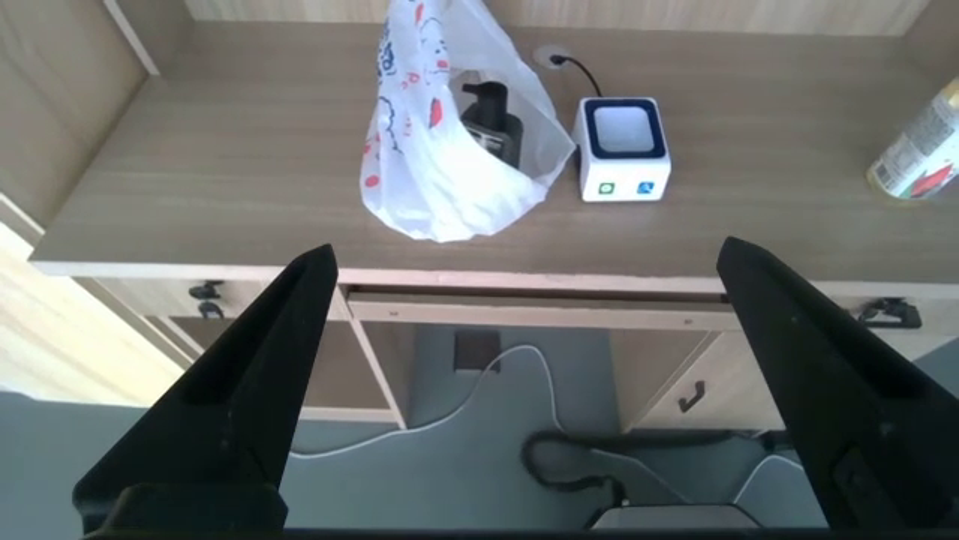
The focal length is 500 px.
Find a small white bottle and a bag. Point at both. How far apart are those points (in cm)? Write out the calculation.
Small white bottle: pixel (914, 170), depth ≈ 54.8 cm
Bag: pixel (444, 194), depth ≈ 48.3 cm
Difference in the image plane ≈ 52.6 cm
Depth difference = 54.8 - 48.3 = 6.5 cm
Distance = √(difference in the image plane² + depth difference²) = √(52.6² + 6.5²) = 53.0 cm
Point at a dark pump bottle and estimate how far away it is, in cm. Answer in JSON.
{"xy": [495, 126], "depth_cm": 49.4}
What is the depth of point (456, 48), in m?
0.629
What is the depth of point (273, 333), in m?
0.093
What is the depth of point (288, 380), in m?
0.099
